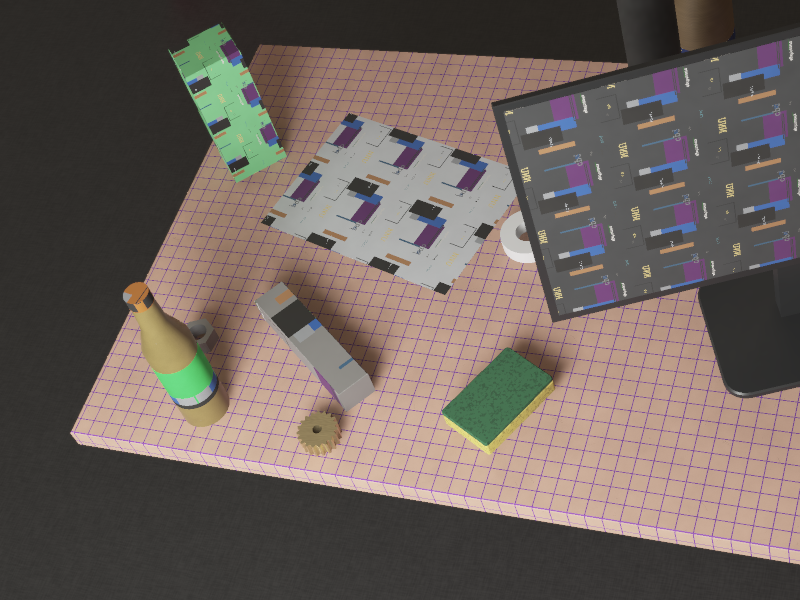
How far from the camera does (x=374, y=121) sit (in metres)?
2.101

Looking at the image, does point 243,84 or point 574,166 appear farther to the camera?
point 243,84

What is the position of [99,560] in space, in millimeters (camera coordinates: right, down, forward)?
(-490, 425, 2522)

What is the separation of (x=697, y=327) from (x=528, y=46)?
4.369ft

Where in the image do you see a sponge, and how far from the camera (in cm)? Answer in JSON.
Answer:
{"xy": [498, 400], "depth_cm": 174.9}

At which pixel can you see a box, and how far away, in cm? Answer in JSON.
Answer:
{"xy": [315, 346], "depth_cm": 184.5}

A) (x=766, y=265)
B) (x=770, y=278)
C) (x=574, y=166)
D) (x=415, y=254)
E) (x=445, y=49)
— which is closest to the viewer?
(x=574, y=166)

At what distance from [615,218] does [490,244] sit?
1.230ft

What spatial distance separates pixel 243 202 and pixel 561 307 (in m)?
0.574

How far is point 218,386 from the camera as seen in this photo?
6.038 feet

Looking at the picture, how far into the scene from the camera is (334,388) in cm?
180.1

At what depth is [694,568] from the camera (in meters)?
2.260

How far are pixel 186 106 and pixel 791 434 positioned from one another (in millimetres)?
1781

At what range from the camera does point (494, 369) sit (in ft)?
5.828

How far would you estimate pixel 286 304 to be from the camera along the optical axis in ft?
6.217

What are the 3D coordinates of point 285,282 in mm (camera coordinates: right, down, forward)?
(-146, -22, 1967)

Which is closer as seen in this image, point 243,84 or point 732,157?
point 732,157

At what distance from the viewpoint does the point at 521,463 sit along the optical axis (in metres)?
1.722

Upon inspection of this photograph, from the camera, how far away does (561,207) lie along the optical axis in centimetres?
154.1
